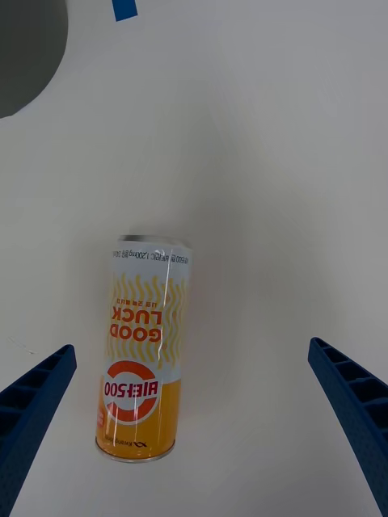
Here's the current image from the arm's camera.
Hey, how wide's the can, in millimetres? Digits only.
46
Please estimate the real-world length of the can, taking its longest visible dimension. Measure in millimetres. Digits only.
133
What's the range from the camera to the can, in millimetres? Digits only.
186
